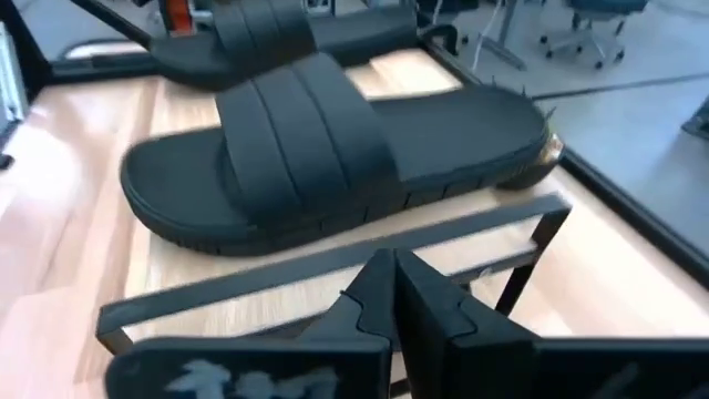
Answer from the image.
Prompt: Verify: the point at [607, 39] has smaller depth from the camera than the point at [257, 355]. Return a boolean.
Response: false

Prompt: the depth at the point at [76, 239]?
Response: The photo places the point at [76, 239] at a depth of 37.3 centimetres.

Prompt: Determine whether the point at [574, 276] is located at a distance greater than 24 centimetres from the camera. Return a boolean.
Response: true

Prompt: What's the depth to the point at [648, 38]?
Response: Seen from the camera, the point at [648, 38] lies at a depth of 314.2 centimetres.

Prompt: Which object, the point at [605, 283] or the point at [158, 23], has more distance to the camera?
Response: Depth comparison of the point at [605, 283] and the point at [158, 23]: the farther is the point at [158, 23].

